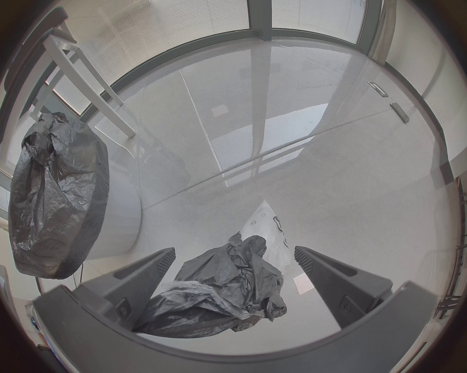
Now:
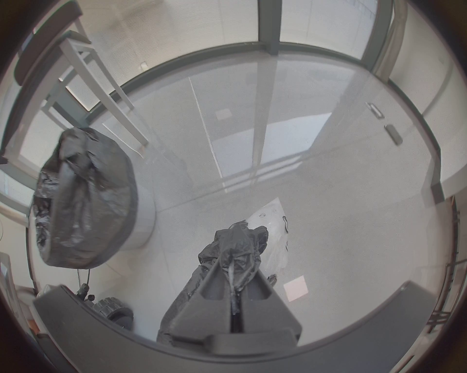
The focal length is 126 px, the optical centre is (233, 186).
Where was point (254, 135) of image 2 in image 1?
[251, 119]
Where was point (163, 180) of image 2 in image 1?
[150, 174]
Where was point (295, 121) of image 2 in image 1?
[295, 105]
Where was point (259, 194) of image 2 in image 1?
[261, 183]
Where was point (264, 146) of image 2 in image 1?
[264, 130]
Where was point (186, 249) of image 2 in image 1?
[178, 252]
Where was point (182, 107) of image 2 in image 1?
[172, 97]
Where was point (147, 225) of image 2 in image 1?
[131, 225]
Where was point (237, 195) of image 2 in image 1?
[234, 186]
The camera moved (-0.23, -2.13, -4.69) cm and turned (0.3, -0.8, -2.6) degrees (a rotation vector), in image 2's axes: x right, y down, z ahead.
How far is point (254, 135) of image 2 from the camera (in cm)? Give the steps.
Match in image 1: (251, 119)
Lens distortion: too large to triangulate
Depth by eye ≈ 35.3 cm
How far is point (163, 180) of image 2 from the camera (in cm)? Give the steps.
Match in image 1: (150, 174)
Lens distortion: too large to triangulate
Depth by eye ≈ 33.0 cm
